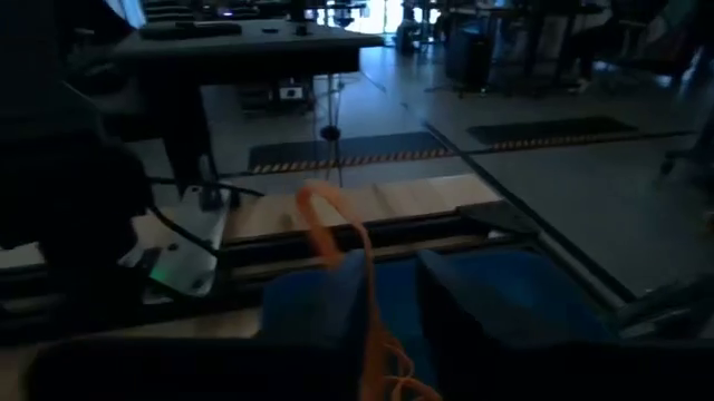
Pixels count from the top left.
The spot at (x=561, y=33) lies at roughly 3.77m from the camera.
The spot at (x=539, y=115) lies at roughly 3.24m from the camera.
The spot at (x=565, y=129) lies at roughly 2.91m from the camera.
The spot at (x=589, y=87) lies at roughly 4.00m from the camera.
The spot at (x=277, y=157) lies at roughly 2.36m from the camera.
The spot at (x=629, y=140) lies at roughly 2.77m from the camera.
The camera sees the spot at (x=464, y=158) at a depth of 2.43m.
